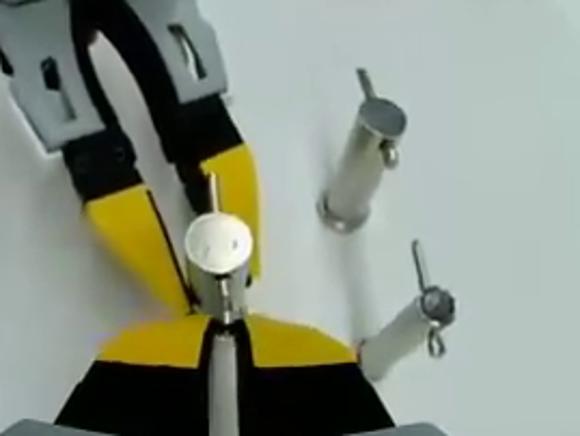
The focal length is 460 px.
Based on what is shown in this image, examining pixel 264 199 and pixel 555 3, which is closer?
pixel 264 199

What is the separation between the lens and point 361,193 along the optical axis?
19.2 centimetres

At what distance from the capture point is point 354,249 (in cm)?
21.0

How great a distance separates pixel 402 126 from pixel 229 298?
8.9 cm

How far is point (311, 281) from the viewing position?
0.197m

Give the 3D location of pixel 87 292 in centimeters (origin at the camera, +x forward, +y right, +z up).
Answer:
(17.6, -8.2, -3.4)

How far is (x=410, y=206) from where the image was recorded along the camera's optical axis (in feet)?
0.747

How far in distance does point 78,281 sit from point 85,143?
6.9 cm

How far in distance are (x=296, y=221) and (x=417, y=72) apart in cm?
14.7

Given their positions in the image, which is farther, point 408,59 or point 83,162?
point 408,59

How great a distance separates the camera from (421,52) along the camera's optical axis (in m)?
0.300

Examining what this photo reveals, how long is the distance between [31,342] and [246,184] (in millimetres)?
108

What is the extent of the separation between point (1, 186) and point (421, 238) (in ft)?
0.677

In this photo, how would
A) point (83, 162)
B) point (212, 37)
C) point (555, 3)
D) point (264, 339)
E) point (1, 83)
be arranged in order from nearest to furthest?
point (264, 339) < point (83, 162) < point (212, 37) < point (1, 83) < point (555, 3)

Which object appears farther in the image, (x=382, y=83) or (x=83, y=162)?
(x=382, y=83)

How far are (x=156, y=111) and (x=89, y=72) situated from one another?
3.2cm

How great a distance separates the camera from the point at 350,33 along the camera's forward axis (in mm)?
299

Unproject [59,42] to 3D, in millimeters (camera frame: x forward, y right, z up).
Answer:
(138, -81, 60)

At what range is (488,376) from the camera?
0.185 m

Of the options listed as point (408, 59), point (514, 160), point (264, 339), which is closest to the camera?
point (264, 339)

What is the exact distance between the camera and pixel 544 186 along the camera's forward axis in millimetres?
250

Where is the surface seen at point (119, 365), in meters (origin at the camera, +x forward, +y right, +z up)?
(0.084, -0.032, -0.031)

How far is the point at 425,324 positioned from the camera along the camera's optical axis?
128mm
